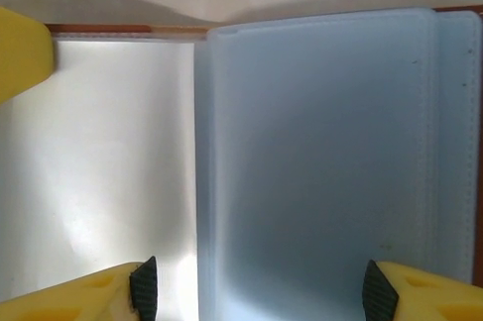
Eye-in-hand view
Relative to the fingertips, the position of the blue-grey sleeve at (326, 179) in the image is higher.
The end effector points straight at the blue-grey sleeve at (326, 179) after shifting 0.016 m right and 0.022 m up.
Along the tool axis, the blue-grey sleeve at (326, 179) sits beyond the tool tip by 0.011 m.
